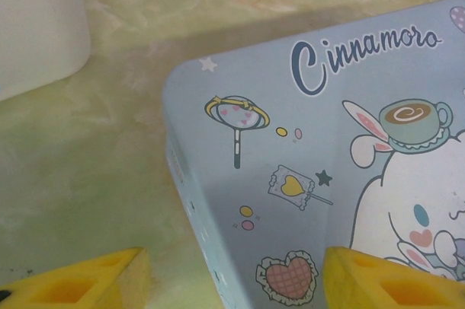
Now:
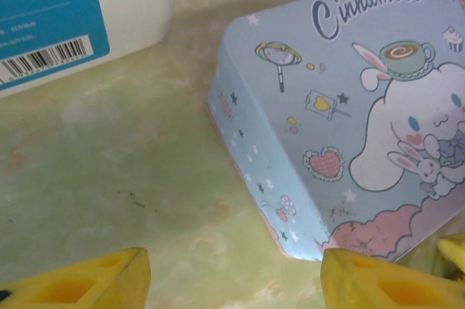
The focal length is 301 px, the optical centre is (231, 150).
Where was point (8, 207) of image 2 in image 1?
out of view
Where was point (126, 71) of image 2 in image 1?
[35, 108]
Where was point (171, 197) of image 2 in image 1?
hidden
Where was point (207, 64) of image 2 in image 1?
[141, 96]
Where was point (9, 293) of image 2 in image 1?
on the gripper
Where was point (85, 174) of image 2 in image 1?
out of view
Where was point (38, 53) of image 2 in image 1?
out of view
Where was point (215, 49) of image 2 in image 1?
[152, 78]
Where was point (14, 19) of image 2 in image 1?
out of view
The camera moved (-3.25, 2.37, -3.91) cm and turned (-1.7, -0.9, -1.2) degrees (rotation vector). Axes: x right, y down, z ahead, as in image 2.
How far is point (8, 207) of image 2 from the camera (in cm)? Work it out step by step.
Same point in image 1: out of view, so can't triangulate
Depth by eye: about 16.2 cm
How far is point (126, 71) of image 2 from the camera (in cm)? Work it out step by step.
Same point in image 1: (35, 108)
Lens distortion: small
With the camera's turn undone = (35, 108) rotated by (1.7, 0.9, 1.2) degrees = (42, 95)
Parallax in x = 42 - 126 = -84 px
Pixels from centre = 42 - 231 = -189 px
Depth = (focal length * move right - pixels from centre * move ahead) / parallax = (301 * (-3.25) - (-189) * (-3.91)) / (-84) = (-978.25 - 738.99) / (-84) = -1717.24 / (-84) = 20.4 cm
